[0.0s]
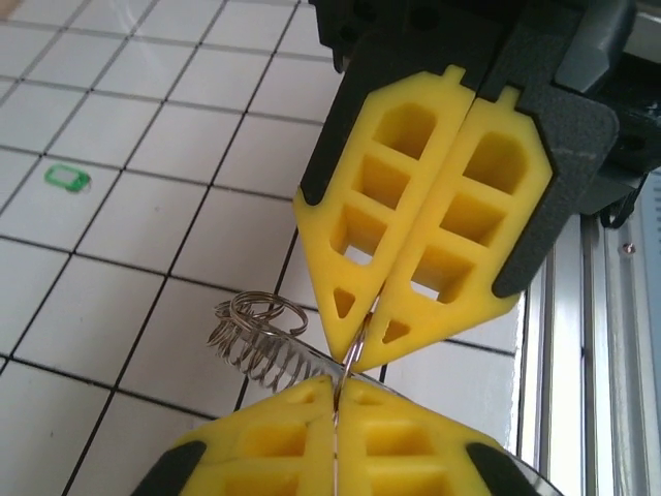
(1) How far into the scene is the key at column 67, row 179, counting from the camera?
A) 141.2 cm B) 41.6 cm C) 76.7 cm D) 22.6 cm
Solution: B
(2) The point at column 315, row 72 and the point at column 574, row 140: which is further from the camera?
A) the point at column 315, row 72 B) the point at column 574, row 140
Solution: A
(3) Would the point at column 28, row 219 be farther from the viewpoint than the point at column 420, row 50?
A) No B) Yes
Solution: B
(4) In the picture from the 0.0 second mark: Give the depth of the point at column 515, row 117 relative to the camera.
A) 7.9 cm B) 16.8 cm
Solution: A
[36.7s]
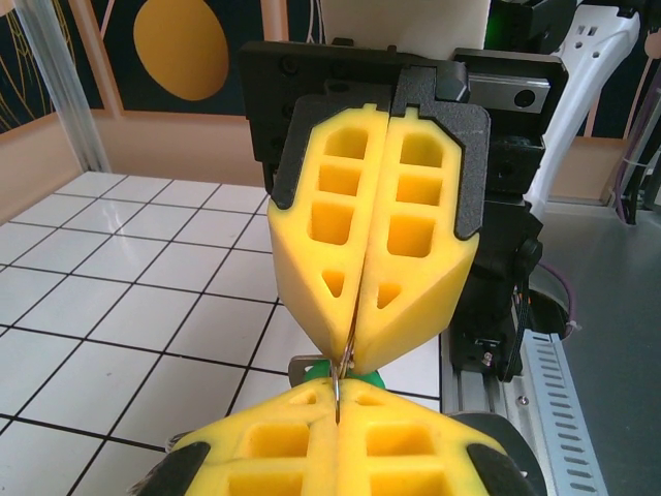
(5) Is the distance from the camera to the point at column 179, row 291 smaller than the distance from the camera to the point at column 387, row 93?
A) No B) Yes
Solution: A
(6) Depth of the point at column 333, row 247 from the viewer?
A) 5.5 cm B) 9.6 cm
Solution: B
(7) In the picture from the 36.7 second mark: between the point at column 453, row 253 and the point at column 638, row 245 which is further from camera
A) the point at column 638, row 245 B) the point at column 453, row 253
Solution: A
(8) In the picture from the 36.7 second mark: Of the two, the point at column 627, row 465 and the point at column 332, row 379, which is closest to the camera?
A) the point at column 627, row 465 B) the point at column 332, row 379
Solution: B
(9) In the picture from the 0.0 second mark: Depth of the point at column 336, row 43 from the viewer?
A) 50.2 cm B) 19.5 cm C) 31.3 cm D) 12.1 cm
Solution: D
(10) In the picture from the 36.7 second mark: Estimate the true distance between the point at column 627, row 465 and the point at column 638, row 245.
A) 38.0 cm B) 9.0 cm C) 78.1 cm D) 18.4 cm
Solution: A
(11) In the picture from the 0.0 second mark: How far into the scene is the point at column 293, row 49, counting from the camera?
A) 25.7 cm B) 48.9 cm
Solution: B
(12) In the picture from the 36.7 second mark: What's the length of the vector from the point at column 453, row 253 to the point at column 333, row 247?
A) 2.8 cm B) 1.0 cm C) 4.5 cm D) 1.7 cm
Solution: A
